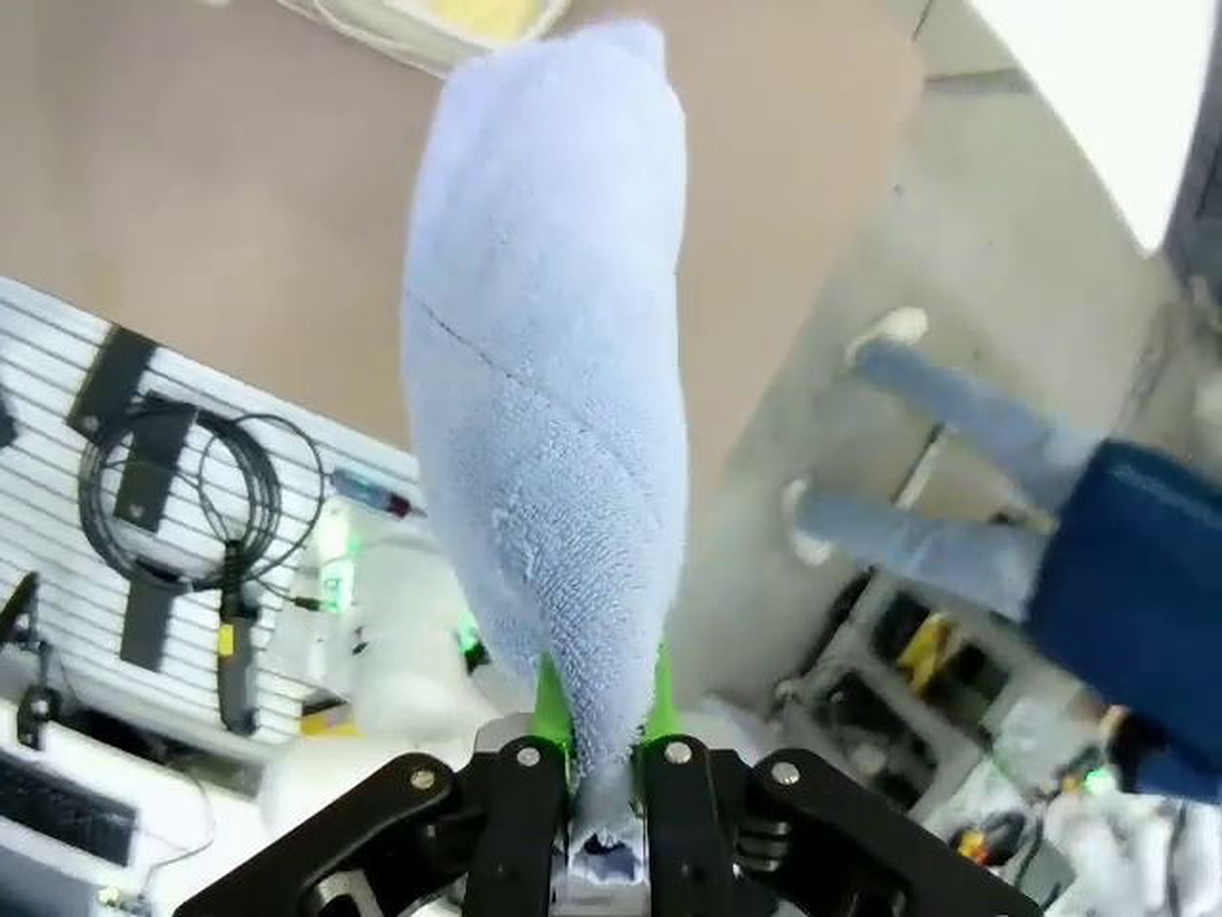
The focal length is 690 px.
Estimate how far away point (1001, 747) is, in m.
1.534
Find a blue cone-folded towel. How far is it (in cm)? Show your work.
Pixel: (545, 234)
Opposite edges: (413, 429), (684, 427)
Size in pixels = sqrt((684 - 413)^2 + (429 - 427)^2) = 271 px
Physical size: about 6.6 cm
Distance = focal length * physical size / size in pixels = 690 * 6.6 / 271 = 16.8 cm
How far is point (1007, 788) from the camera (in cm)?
159.4
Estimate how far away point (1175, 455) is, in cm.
270.8
